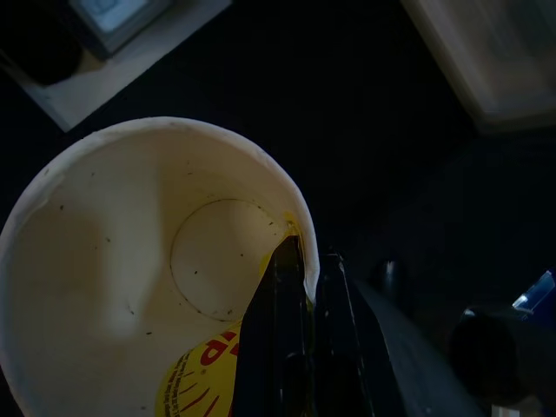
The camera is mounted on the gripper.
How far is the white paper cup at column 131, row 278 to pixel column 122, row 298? 0.3 inches
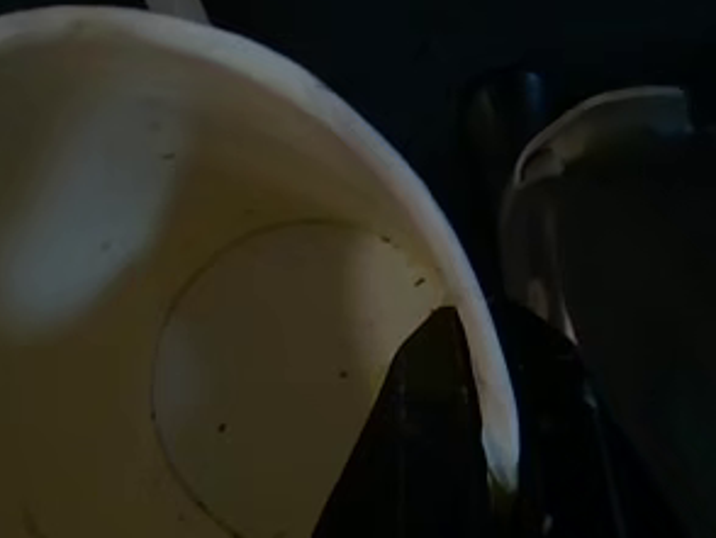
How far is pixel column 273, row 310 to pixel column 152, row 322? 0.7 inches
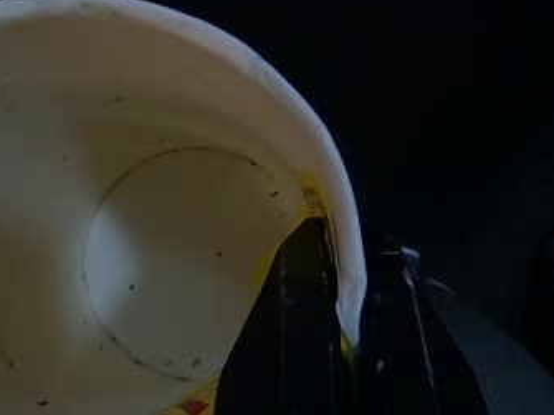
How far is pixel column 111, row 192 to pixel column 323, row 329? 3.4 inches
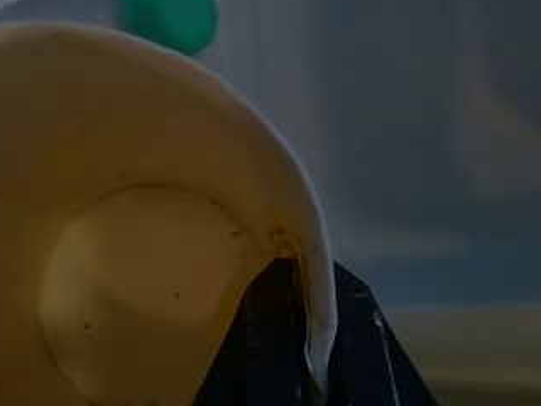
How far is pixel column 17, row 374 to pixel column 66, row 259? 1.1 inches
